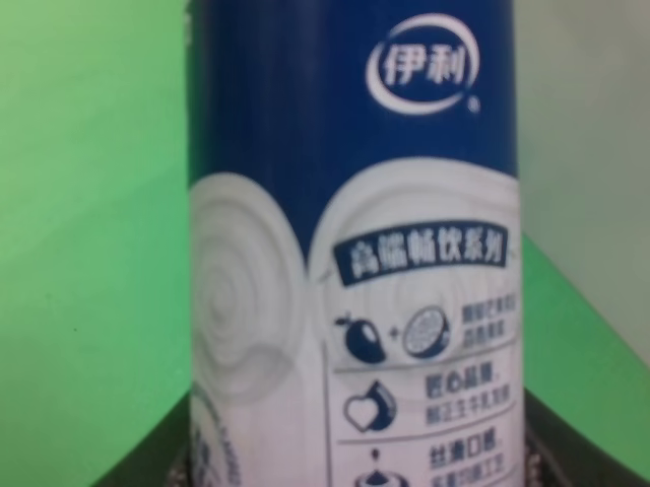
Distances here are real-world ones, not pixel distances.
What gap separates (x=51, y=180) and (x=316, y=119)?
0.326m

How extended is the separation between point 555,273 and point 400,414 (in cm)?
44.8

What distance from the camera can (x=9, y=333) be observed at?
0.339 metres

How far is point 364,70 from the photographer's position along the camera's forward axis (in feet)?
0.259

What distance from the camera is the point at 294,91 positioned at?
79 mm

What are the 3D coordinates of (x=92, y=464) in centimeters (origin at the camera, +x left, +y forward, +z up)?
(3.3, 8.8, -3.1)

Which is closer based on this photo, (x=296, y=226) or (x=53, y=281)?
(x=296, y=226)

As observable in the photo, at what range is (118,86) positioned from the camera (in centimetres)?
39.4

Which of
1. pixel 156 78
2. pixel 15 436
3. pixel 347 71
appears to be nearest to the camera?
pixel 347 71

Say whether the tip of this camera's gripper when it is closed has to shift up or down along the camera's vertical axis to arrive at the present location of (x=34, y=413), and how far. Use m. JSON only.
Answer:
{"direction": "down", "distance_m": 0.059}

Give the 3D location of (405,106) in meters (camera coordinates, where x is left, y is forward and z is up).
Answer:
(-0.010, 0.080, 0.018)

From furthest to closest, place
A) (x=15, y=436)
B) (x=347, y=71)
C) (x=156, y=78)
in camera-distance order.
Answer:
(x=156, y=78), (x=15, y=436), (x=347, y=71)

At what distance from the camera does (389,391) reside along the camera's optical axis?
0.267 feet

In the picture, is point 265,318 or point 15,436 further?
point 15,436

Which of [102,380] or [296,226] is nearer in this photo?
[296,226]

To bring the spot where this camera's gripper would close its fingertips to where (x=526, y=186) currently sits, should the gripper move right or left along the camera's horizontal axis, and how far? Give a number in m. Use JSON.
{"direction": "right", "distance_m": 0.150}

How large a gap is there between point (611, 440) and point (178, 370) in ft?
1.013

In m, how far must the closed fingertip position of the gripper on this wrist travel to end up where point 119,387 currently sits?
0.265

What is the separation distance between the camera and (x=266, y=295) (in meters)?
0.082

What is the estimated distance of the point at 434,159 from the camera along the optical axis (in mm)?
82

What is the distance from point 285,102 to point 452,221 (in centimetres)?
2.7

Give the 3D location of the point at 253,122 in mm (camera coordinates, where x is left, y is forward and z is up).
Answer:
(10, 81, 16)

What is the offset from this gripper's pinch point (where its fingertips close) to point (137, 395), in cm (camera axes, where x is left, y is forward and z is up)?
(11.0, 23.3, -5.5)

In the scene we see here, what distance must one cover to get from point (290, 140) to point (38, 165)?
328 mm

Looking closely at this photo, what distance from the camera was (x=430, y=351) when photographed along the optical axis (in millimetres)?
83

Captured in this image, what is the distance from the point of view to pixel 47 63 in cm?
38.3
